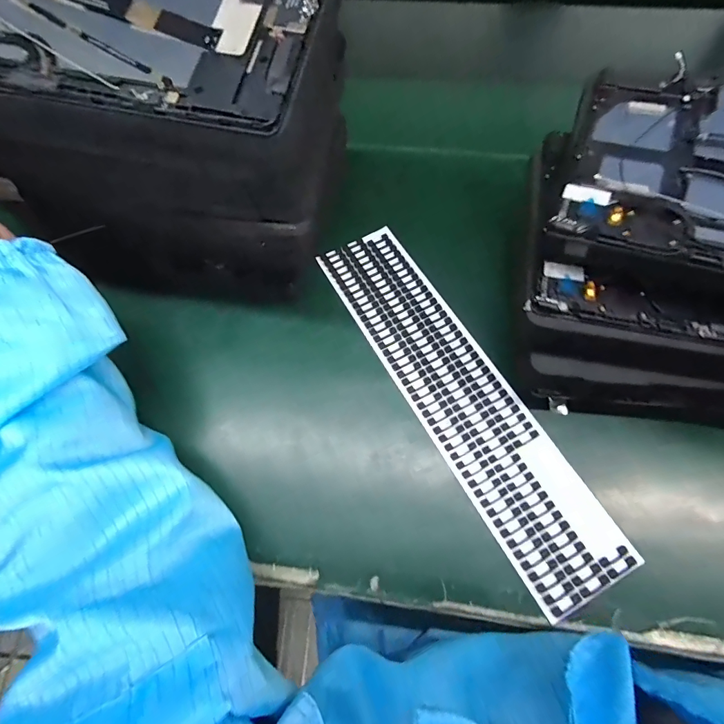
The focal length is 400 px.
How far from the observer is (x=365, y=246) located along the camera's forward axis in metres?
0.35

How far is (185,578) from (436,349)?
0.22 m

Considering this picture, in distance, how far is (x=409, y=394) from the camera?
0.964 feet

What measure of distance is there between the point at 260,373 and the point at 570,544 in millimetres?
244

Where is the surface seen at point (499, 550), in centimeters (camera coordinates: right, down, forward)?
(8.7, 11.8, 25.1)

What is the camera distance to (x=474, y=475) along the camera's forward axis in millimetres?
269

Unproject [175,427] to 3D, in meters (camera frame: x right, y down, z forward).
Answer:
(-0.134, 0.047, 0.286)

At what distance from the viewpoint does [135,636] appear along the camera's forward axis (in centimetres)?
15.6

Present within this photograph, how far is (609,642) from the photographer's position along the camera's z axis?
20.2 centimetres

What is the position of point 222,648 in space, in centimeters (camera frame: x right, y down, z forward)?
(-5.3, 11.0, 15.3)

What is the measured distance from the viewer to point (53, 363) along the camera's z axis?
0.21 m

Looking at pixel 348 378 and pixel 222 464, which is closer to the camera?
pixel 222 464

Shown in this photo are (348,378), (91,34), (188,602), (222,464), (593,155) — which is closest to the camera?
(188,602)

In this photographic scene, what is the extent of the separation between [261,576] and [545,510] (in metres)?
0.19

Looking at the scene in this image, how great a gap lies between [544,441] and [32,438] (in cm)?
30.0

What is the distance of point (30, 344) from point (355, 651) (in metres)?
0.23

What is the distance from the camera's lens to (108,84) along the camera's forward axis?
18.0 cm

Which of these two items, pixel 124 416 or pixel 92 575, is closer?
pixel 92 575

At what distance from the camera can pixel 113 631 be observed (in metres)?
0.16

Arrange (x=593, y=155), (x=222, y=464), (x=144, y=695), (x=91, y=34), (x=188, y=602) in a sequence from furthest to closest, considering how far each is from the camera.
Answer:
(x=222, y=464)
(x=593, y=155)
(x=91, y=34)
(x=188, y=602)
(x=144, y=695)

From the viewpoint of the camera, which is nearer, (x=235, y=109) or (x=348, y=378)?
(x=235, y=109)

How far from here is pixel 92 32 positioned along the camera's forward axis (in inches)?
7.57

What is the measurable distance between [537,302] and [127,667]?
25.4 cm
